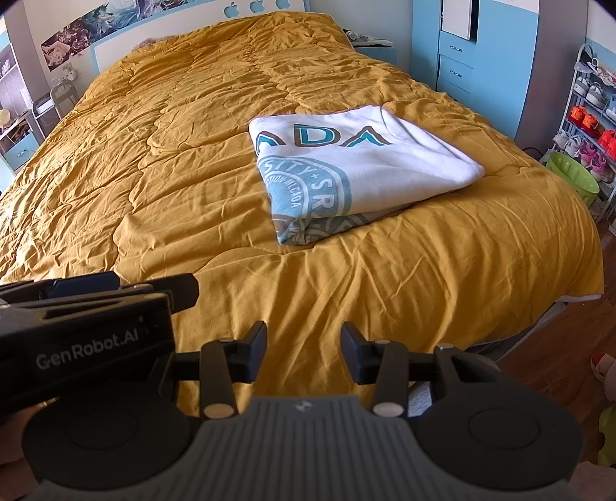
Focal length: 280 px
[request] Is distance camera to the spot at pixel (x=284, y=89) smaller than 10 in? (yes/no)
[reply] No
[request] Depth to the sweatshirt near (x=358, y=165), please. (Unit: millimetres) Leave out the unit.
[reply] 281
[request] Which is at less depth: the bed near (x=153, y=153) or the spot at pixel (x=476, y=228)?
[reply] spot at pixel (x=476, y=228)
